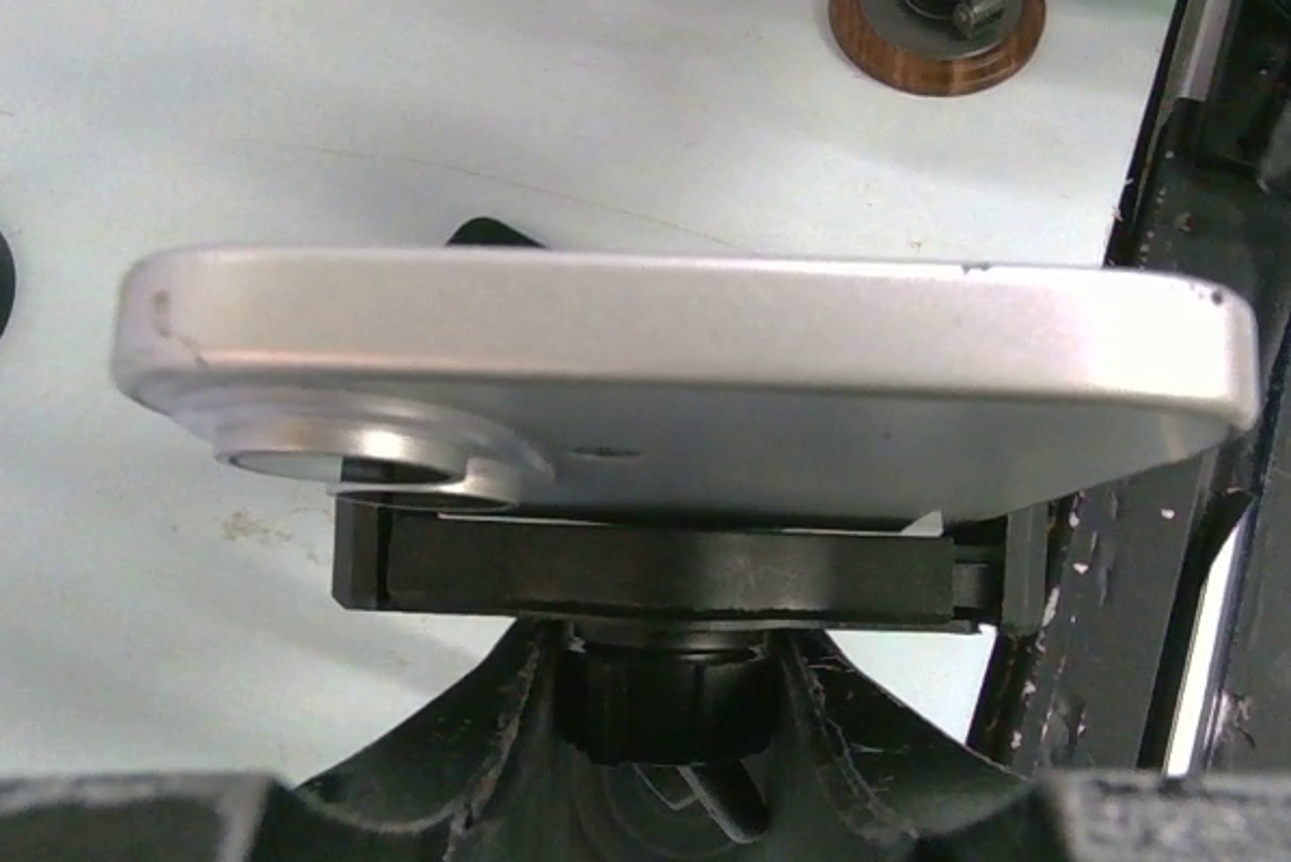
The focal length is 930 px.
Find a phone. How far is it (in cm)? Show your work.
Position in the image: (836, 394)
Opposite edges: (112, 370), (1256, 407)
Size in pixels = sqrt((1256 - 112)**2 + (407 - 370)**2) = 1145 px
Physical size ~ 6.5 cm
Depth = focal length * physical size / size in pixels = 930 * 6.5 / 1145 = 5.3 cm
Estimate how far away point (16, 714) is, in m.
0.318
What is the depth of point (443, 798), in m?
0.070
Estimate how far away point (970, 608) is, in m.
0.108
